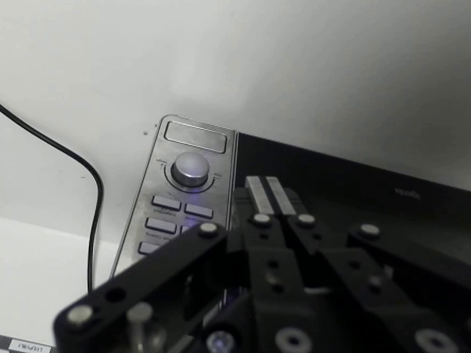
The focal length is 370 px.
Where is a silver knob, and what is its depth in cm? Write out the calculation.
Location: (190, 168)
Endpoints: (171, 165), (208, 173)
Apparent size = √((208 − 171)² + (173 − 165)²) = 38 px
Actual size ≈ 3.2 cm
Depth = focal length × actual size ÷ apparent size = 370 × 3.2 ÷ 38 = 31.2 cm
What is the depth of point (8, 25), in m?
0.347
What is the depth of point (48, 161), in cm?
47.6
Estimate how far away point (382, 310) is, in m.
0.079
